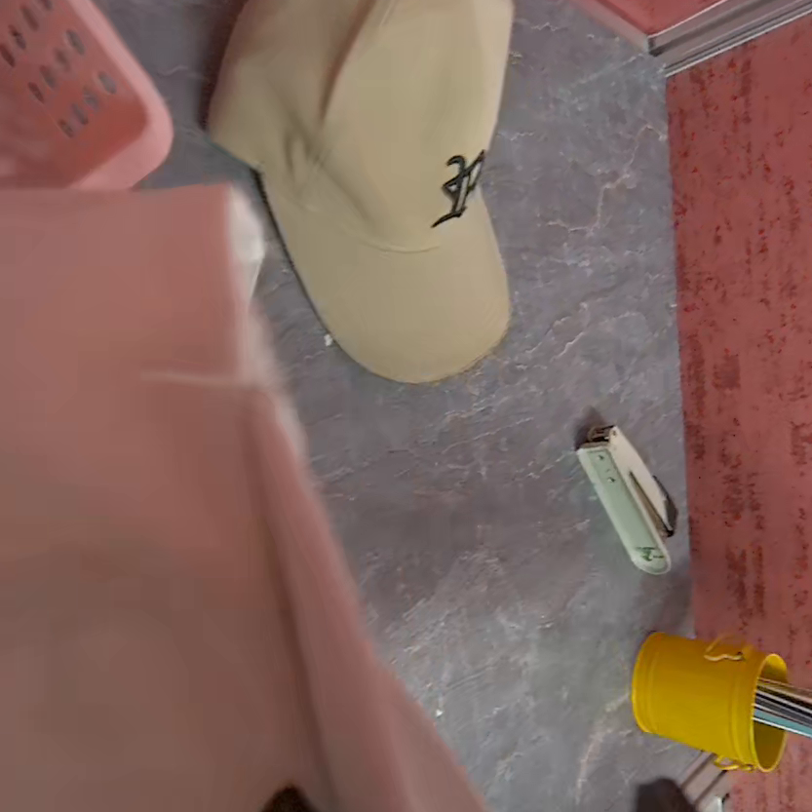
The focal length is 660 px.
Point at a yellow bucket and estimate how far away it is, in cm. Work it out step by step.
Location: (690, 691)
Edge pixels: (695, 746), (733, 641)
Size in pixels = √((733 - 695)² + (746 - 641)²) = 112 px
Real size ≈ 9.5 cm
Depth = focal length · real size / size in pixels = 660 · 9.5 / 112 = 56.0 cm
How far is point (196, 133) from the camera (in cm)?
34.0
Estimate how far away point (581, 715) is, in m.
0.572
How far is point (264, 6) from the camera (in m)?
0.321
